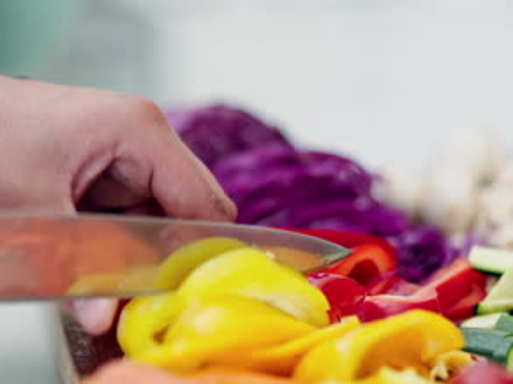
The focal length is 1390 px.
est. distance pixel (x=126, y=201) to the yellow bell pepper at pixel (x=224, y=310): 18.7 cm
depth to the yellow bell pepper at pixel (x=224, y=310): 55.4 cm
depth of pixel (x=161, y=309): 59.1 cm
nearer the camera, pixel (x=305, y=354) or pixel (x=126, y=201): pixel (x=305, y=354)
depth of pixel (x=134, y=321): 59.8 cm
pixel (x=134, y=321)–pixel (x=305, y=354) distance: 8.0 cm
